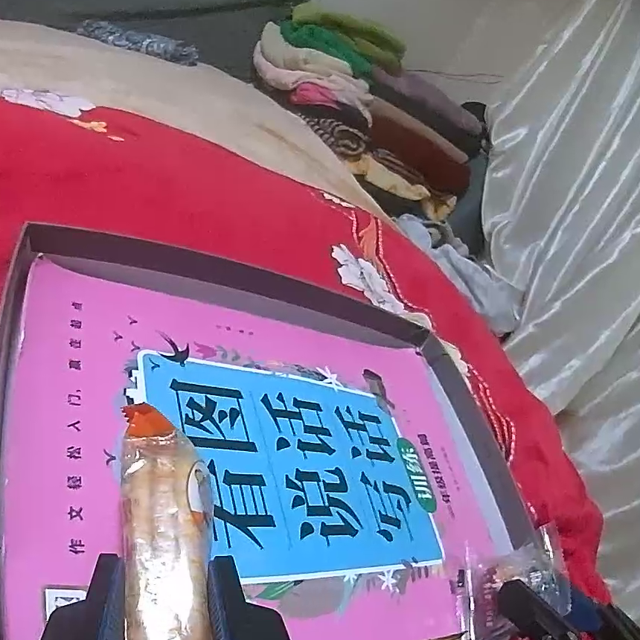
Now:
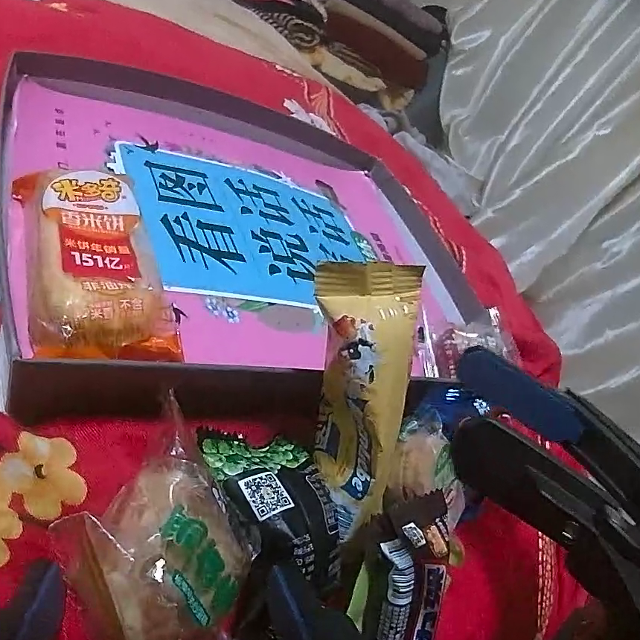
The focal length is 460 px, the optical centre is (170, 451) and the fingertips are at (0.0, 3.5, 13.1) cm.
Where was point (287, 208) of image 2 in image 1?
[329, 426]
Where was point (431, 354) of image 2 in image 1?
[469, 604]
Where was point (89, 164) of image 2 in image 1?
[106, 393]
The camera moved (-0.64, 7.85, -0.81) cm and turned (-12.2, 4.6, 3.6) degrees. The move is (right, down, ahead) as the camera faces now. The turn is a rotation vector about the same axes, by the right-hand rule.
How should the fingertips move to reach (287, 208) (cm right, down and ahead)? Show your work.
In image 1: (329, 426)
Lens distortion: too large to triangulate
Estimated depth ≈ 24.6 cm
Right of the camera ≈ 7.2 cm
Down from the camera ≈ -14.8 cm
From the fingertips = (right, down, depth) - fingertips = (7.2, -14.8, 24.6) - (0.0, 3.5, 13.1) = (7.2, -18.3, 11.5) cm
Between the fingers? no
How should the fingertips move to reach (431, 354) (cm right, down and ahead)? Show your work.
In image 1: (469, 604)
Lens distortion: too large to triangulate
Estimated depth ≈ 22.8 cm
Right of the camera ≈ 14.9 cm
Down from the camera ≈ -5.5 cm
From the fingertips = (right, down, depth) - fingertips = (14.9, -5.5, 22.8) - (0.0, 3.5, 13.1) = (14.9, -9.0, 9.7) cm
Between the fingers? no
